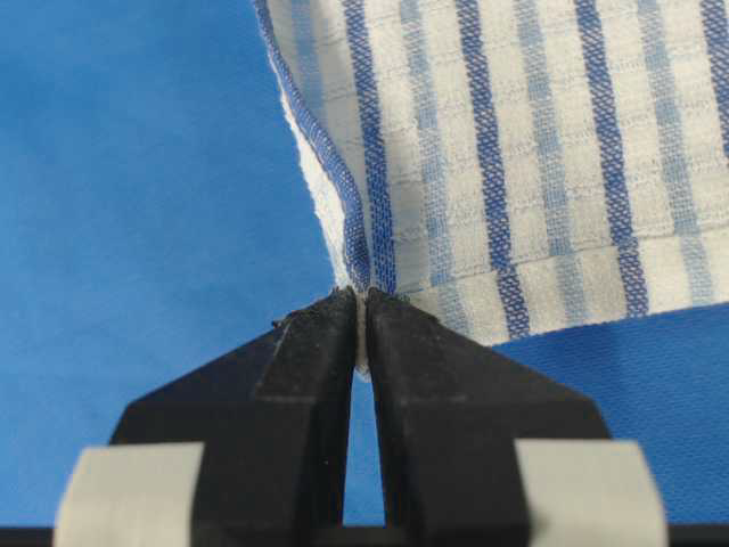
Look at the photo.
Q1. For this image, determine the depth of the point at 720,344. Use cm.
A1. 17.2 centimetres

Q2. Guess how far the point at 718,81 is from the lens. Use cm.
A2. 18.0 centimetres

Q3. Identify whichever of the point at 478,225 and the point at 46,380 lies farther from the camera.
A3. the point at 46,380

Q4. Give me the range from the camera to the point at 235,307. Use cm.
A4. 20.4 centimetres

